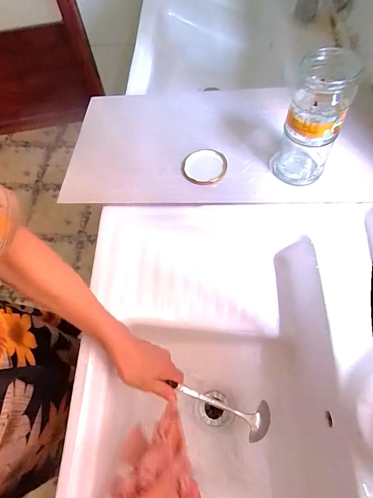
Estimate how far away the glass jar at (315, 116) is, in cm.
45.3
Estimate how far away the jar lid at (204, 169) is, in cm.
54.9
